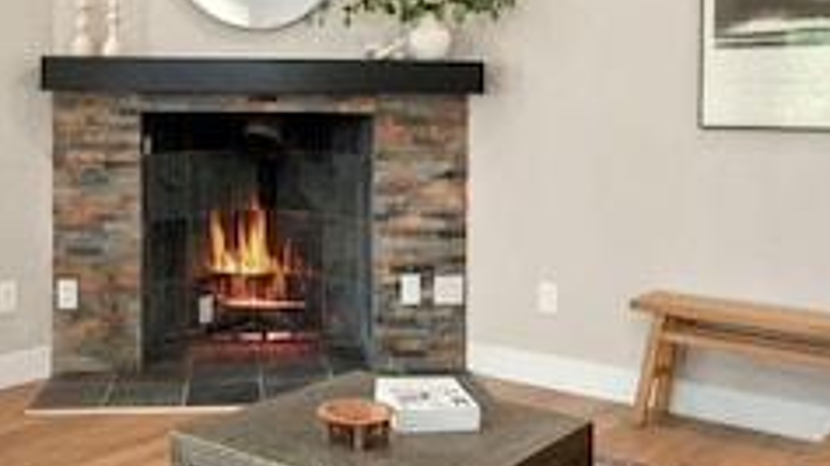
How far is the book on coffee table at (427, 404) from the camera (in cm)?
230.9
